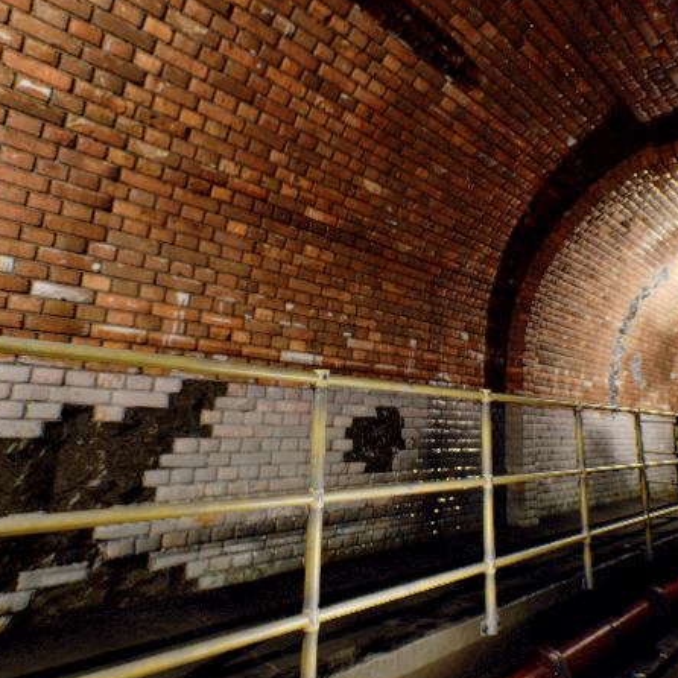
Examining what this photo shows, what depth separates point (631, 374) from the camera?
790cm

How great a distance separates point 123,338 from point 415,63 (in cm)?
271

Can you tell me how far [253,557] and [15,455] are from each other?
62.0 inches

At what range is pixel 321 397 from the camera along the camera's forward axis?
2.14 m

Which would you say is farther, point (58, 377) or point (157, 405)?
point (157, 405)

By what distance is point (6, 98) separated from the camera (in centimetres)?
258

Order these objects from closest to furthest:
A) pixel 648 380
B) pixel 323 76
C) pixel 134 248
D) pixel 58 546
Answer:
1. pixel 58 546
2. pixel 134 248
3. pixel 323 76
4. pixel 648 380

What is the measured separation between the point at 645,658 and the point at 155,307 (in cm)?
481

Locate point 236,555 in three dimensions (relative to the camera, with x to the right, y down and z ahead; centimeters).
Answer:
(-66, 142, 333)

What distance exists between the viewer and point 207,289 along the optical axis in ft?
11.0

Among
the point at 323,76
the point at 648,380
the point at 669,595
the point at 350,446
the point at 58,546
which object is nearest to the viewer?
the point at 58,546

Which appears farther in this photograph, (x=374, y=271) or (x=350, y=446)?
(x=374, y=271)

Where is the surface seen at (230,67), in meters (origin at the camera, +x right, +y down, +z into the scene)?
(-0.66, -1.67, 3.00)

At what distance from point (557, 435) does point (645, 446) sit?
316 centimetres

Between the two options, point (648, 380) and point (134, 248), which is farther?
point (648, 380)

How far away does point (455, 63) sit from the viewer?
3.46 m

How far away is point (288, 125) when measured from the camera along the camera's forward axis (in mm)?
3351

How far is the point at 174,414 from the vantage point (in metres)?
3.16

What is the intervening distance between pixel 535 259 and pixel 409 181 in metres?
2.18

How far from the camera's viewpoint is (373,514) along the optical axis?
13.5 feet

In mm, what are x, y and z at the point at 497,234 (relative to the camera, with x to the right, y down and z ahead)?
(1675, -1098, 4940)

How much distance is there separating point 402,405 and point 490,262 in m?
1.88

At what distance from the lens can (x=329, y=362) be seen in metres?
3.95
